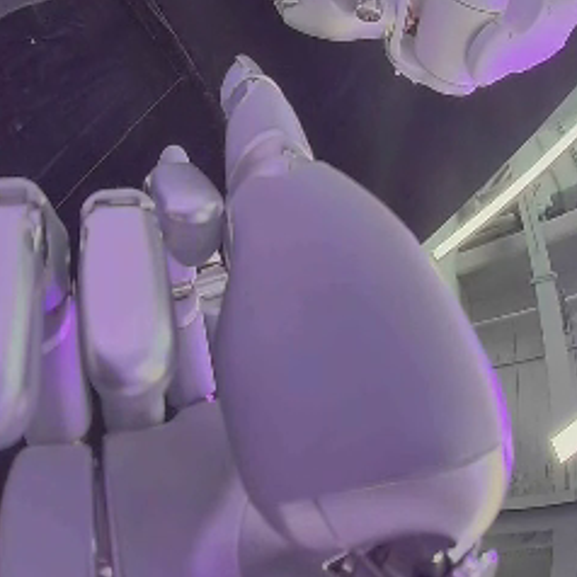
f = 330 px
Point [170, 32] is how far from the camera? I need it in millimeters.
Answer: About 672 millimeters
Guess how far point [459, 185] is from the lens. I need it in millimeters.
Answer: About 1230 millimeters
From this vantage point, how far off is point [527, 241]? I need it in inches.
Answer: About 93.1 inches
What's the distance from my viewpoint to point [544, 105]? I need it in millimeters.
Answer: About 1032 millimeters
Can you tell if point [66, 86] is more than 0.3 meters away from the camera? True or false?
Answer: True
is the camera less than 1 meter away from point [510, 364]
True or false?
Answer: False
